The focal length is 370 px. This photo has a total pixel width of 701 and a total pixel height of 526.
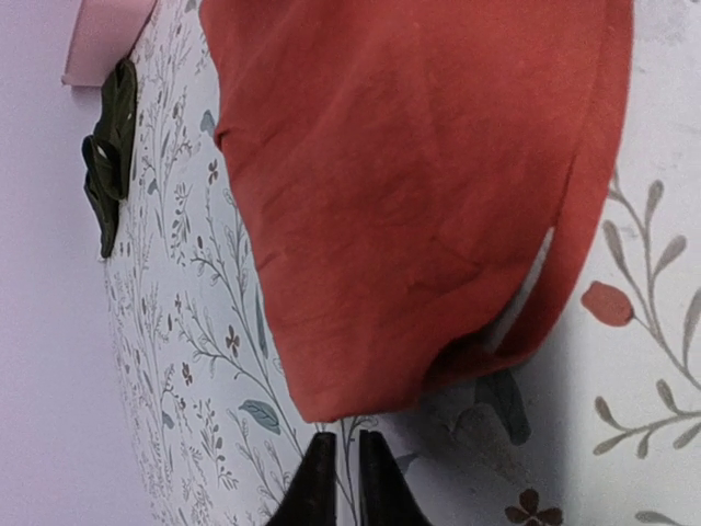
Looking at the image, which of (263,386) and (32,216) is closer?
(263,386)

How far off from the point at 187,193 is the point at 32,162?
410 mm

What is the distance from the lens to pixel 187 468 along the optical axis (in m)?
0.243

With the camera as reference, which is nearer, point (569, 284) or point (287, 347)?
point (569, 284)

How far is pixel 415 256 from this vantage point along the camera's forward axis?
0.088 meters

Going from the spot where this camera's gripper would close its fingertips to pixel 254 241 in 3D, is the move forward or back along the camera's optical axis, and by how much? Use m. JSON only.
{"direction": "forward", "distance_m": 0.037}

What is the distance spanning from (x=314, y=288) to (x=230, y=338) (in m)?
0.078

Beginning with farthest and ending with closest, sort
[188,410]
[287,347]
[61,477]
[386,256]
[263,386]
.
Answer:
[61,477], [188,410], [263,386], [287,347], [386,256]

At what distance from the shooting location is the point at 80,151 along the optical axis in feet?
1.436

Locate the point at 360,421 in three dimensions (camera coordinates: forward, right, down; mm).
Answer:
(109, 4, 51)

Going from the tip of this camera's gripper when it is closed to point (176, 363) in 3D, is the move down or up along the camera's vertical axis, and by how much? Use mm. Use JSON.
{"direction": "down", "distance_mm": 20}

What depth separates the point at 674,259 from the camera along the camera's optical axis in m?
0.050

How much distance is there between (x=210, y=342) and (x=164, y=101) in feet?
0.603

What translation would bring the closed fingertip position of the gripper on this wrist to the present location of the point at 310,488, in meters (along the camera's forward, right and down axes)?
(-0.028, -0.008, -0.005)

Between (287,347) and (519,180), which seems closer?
(519,180)

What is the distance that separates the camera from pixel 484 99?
2.89 inches

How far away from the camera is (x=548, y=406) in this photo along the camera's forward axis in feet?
0.224

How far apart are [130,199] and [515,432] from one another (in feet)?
1.167

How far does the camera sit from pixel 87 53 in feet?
1.086

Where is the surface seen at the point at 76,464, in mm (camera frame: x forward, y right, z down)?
(374, -382, 290)

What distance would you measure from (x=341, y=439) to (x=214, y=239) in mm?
111

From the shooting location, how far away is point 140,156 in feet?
0.952

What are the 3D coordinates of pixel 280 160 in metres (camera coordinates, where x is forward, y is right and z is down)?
(0.123, -0.023, -0.033)

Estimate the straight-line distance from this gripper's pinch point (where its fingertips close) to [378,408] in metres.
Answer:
0.014

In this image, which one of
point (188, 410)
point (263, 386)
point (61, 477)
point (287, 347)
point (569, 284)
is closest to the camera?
point (569, 284)

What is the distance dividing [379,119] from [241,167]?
7.0cm

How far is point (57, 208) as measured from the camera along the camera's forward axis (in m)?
0.412
